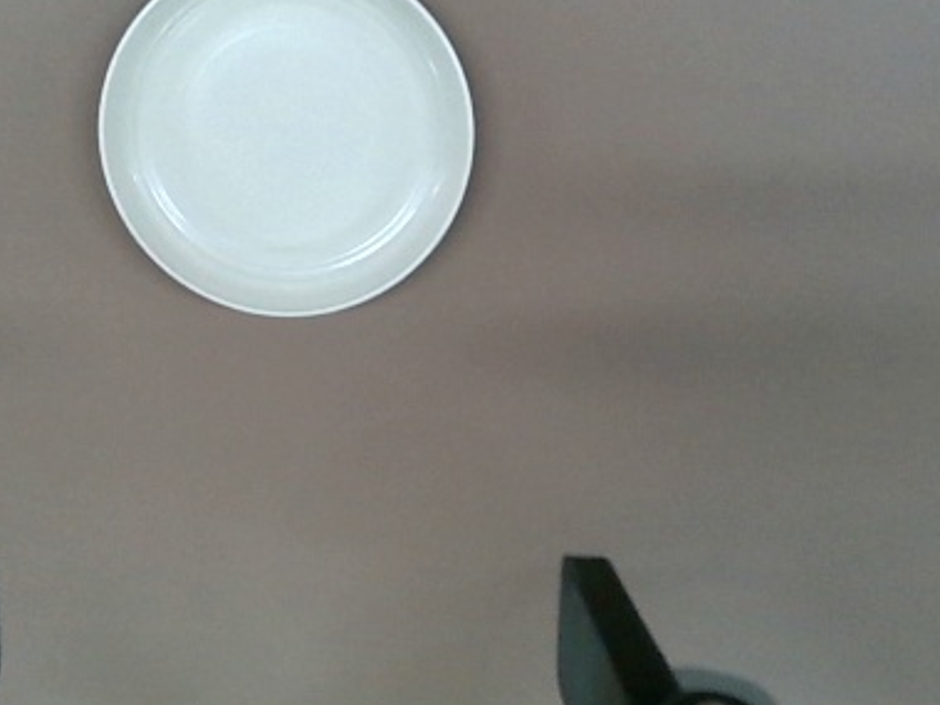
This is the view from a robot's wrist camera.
Operator: To get my fingers lined up with the beige plate at (285,132), which way and how far do I move sideways?
(A) 2.1 centimetres left
(B) 2.1 centimetres right
Robot: (A)
Operator: What's the image-vertical offset of the beige plate at (285,132) from the gripper's line in the wrist camera?
(A) 7.0 centimetres up
(B) 7.0 centimetres down
Robot: (A)
Operator: What's the camera depth reading for the beige plate at (285,132)?
(A) 115.7 centimetres
(B) 77.9 centimetres
(C) 52.5 centimetres
Robot: (C)
